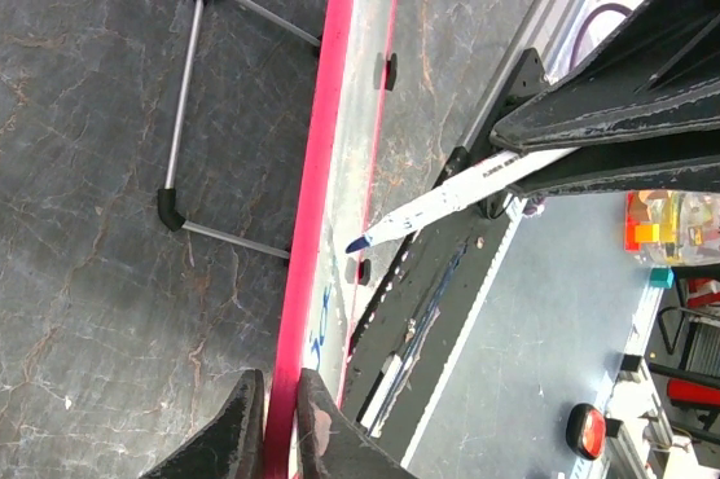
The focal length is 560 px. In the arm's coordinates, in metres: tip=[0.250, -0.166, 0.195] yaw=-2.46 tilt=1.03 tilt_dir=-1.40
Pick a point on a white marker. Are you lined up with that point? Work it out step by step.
White marker: at (486, 178)
Spot straight below the gripper: (58, 337)
Gap right in the picture ≈ 0.062 m
Gap up in the picture ≈ 0.058 m
Picture right, in the arm's axes = (cos(yaw), sin(yaw)) = (cos(-2.46), sin(-2.46)) = (-0.777, -0.630)
Picture up, in the arm's axes = (-sin(yaw), cos(yaw)) = (0.630, -0.777)
Move = gap right × picture right + gap up × picture up = 0.062 × (-0.777, -0.630) + 0.058 × (0.630, -0.777) = (-0.012, -0.084) m
Target = tip + move = (0.250, -0.166) + (-0.012, -0.084) = (0.238, -0.250) m
Length of the move = √((-0.012)² + (-0.084)²) = 0.085 m
Lined up (within 0.02 m)? 0.085 ≥ 0.02, so no
